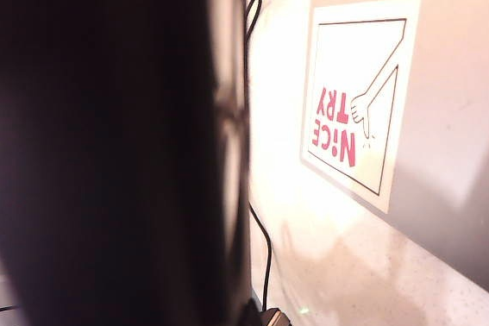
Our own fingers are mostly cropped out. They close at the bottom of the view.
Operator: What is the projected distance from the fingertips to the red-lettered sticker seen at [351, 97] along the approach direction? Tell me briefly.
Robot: 12.5 cm.
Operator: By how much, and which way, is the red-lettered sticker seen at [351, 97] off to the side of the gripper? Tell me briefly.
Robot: I'd say 5.0 cm to the right.
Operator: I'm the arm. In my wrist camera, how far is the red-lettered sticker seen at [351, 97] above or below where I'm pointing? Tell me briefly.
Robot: 0.7 cm up relative to the gripper axis.
